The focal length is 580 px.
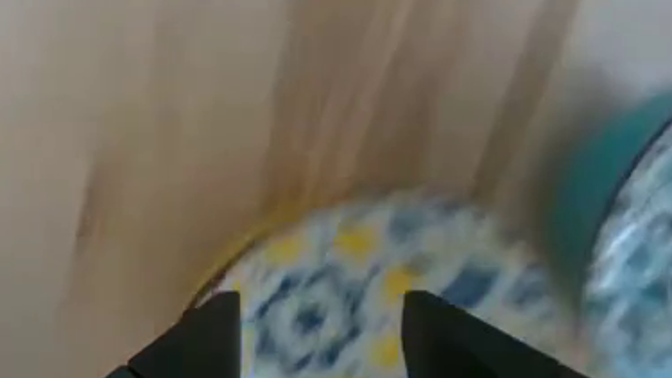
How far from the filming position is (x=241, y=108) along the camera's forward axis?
189mm

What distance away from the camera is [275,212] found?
20.3 cm

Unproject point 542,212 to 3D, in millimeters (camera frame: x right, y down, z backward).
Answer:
(84, 10, -250)

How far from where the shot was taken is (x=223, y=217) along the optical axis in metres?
0.196

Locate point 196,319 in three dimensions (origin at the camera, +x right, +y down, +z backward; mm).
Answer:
(-22, 21, -89)

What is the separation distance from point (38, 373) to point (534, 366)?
0.171 meters

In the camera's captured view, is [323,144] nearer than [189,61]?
No

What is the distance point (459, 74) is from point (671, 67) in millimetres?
101

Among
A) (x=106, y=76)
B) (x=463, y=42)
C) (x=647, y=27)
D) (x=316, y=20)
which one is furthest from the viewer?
(x=647, y=27)

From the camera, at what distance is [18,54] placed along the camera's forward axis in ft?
0.519

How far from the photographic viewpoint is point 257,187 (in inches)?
7.80

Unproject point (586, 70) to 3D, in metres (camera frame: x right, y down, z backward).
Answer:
(0.097, -0.046, -0.239)

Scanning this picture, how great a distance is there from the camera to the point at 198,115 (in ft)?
0.602

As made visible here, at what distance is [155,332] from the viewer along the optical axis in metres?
0.197

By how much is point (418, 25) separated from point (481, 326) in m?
0.139

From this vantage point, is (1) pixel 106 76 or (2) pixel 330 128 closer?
(1) pixel 106 76

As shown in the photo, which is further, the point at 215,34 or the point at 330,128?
the point at 330,128

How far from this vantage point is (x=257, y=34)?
0.184 meters

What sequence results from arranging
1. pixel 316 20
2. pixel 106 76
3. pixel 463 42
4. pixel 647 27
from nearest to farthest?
1. pixel 106 76
2. pixel 316 20
3. pixel 463 42
4. pixel 647 27

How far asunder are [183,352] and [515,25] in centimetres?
18.7

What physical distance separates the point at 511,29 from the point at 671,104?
0.058 m

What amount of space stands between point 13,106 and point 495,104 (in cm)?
16.7

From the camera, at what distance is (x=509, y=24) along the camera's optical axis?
8.67 inches
